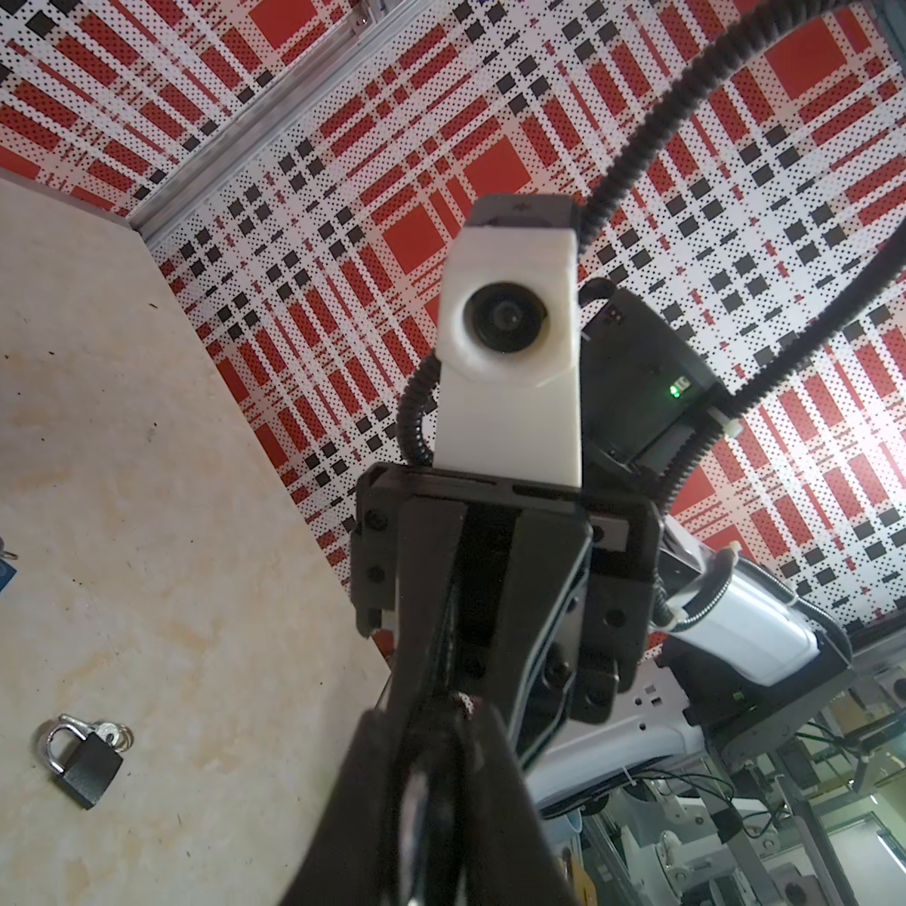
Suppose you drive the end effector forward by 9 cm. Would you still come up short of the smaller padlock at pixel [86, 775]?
Yes.
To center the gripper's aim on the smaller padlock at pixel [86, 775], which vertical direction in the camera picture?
Needs to go down.
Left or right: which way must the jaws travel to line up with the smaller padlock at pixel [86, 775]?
The answer is left.
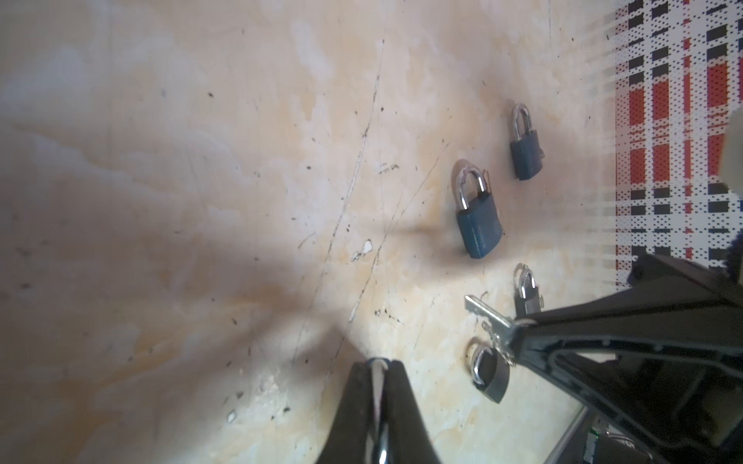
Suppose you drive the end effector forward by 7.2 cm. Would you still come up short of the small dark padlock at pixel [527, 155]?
Yes.
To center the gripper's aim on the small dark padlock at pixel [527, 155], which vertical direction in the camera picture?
Needs to go up.
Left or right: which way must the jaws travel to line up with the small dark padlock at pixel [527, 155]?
The answer is right.
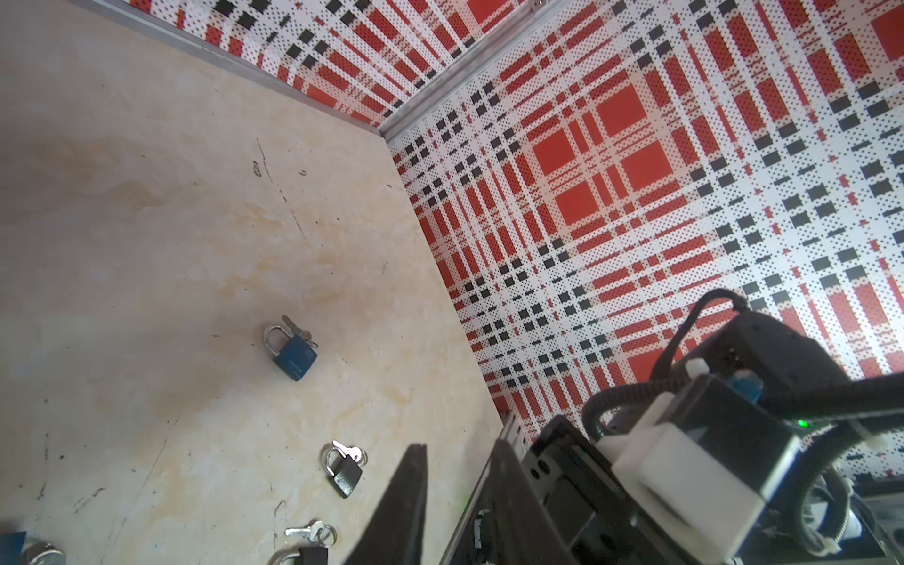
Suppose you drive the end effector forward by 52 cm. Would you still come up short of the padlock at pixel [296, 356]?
No.
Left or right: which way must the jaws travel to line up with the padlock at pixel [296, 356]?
The answer is left.
